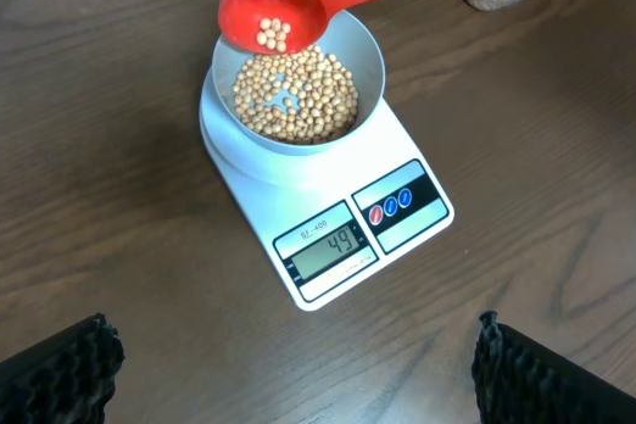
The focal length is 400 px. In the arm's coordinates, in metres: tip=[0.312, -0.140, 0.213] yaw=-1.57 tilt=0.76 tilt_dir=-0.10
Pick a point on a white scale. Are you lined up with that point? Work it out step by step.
White scale: at (344, 205)
Going straight down, the gripper lands at: (271, 333)
Error right in the image ≈ 0.054 m
Error up in the image ≈ 0.097 m
Image right, in the arm's axes = (cos(yaw), sin(yaw)) = (cos(-1.57), sin(-1.57)) = (0.001, -1.000)
Image up, in the arm's axes = (-sin(yaw), cos(yaw)) = (1.000, 0.001)
Move = error right · image right + error up · image up = 0.054 · (0.001, -1.000) + 0.097 · (1.000, 0.001) = (0.097, -0.054) m
New position = tip + move = (0.312, -0.140) + (0.097, -0.054) = (0.409, -0.194) m
Length of the move = √(0.097² + (-0.054)²) = 0.111 m
Lined up (within 0.02 m)? 0.111 ≥ 0.02, so no
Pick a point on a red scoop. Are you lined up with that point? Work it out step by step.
Red scoop: at (299, 4)
Going straight down, the gripper lands at: (271, 333)
Error right in the image ≈ 0.008 m
Error up in the image ≈ 0.188 m
Image right, in the arm's axes = (cos(yaw), sin(yaw)) = (cos(-1.57), sin(-1.57)) = (0.001, -1.000)
Image up, in the arm's axes = (-sin(yaw), cos(yaw)) = (1.000, 0.001)
Move = error right · image right + error up · image up = 0.008 · (0.001, -1.000) + 0.188 · (1.000, 0.001) = (0.188, -0.008) m
New position = tip + move = (0.312, -0.140) + (0.188, -0.008) = (0.500, -0.148) m
Length of the move = √(0.188² + (-0.008)²) = 0.188 m
Lined up (within 0.02 m)? 0.188 ≥ 0.02, so no
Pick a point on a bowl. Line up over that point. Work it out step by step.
Bowl: at (347, 40)
Going straight down, the gripper lands at: (271, 333)
Error right in the image ≈ 0.050 m
Error up in the image ≈ 0.213 m
Image right, in the arm's axes = (cos(yaw), sin(yaw)) = (cos(-1.57), sin(-1.57)) = (0.001, -1.000)
Image up, in the arm's axes = (-sin(yaw), cos(yaw)) = (1.000, 0.001)
Move = error right · image right + error up · image up = 0.050 · (0.001, -1.000) + 0.213 · (1.000, 0.001) = (0.213, -0.050) m
New position = tip + move = (0.312, -0.140) + (0.213, -0.050) = (0.525, -0.190) m
Length of the move = √(0.213² + (-0.050)²) = 0.219 m
Already lined up (within 0.02 m)? 0.219 ≥ 0.02, so no
